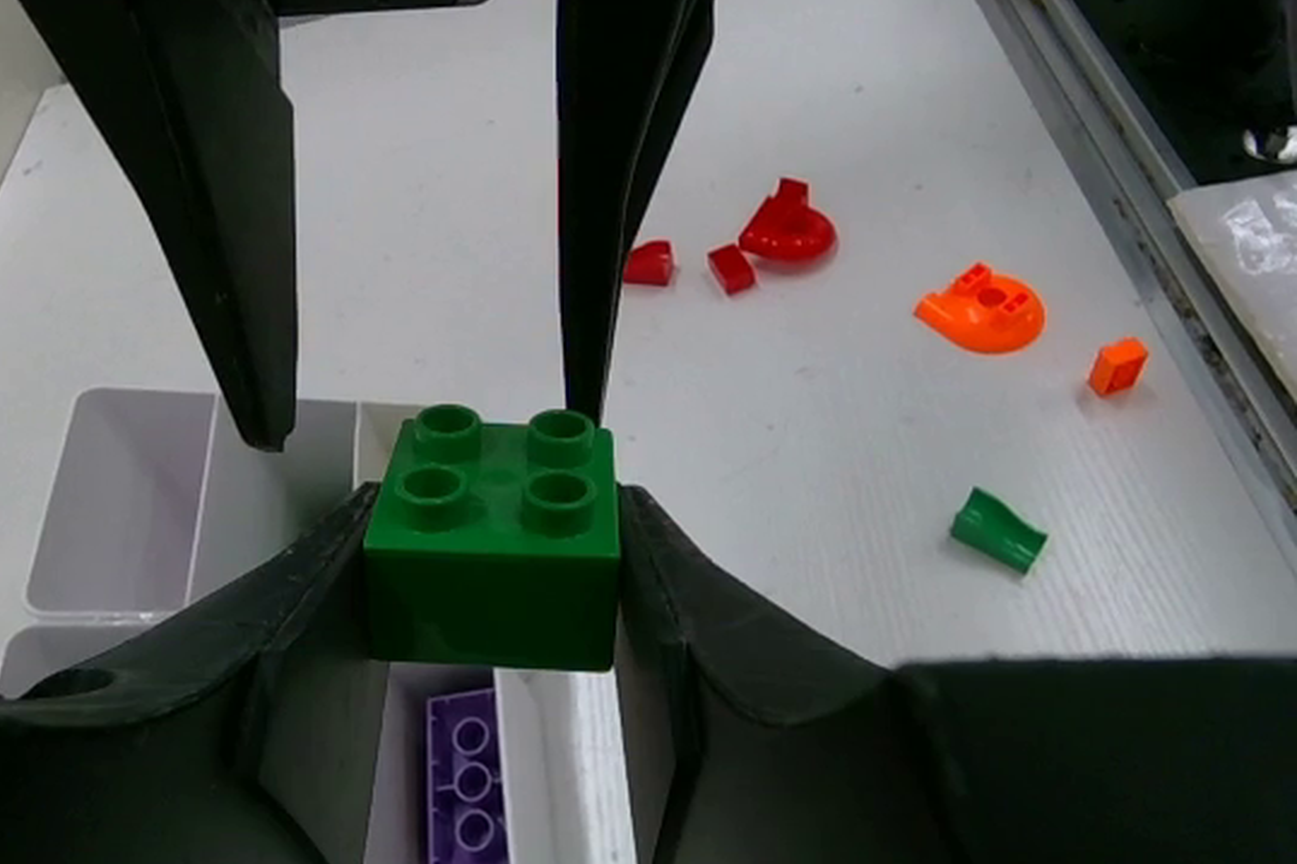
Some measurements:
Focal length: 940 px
> What does the green brick at (x=492, y=535) measure across? Tell me briefly.
Looks like 3.1cm.
> For this photo, is the purple brick at (x=465, y=793) or the green brick at (x=492, y=535) closer to the camera? Tell me briefly.
The green brick.
> What's the spatial distance between the purple brick at (x=465, y=793) and the green brick at (x=492, y=535)? Answer in a sentence.
The distance is about 24.4cm.
